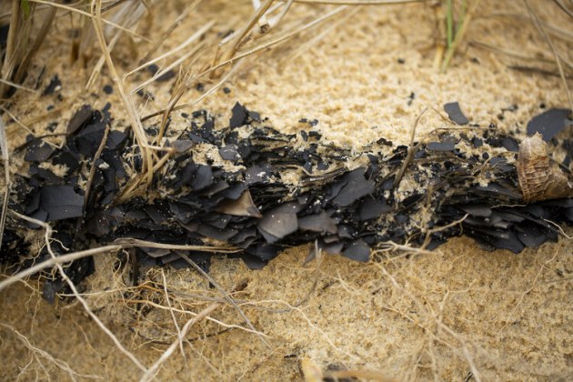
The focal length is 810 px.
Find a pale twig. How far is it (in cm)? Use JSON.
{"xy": [409, 151], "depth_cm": 36.7}
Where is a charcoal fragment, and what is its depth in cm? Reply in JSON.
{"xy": [61, 202], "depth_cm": 38.4}
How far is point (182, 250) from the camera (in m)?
0.38
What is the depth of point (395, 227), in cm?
37.4
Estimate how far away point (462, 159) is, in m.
0.38
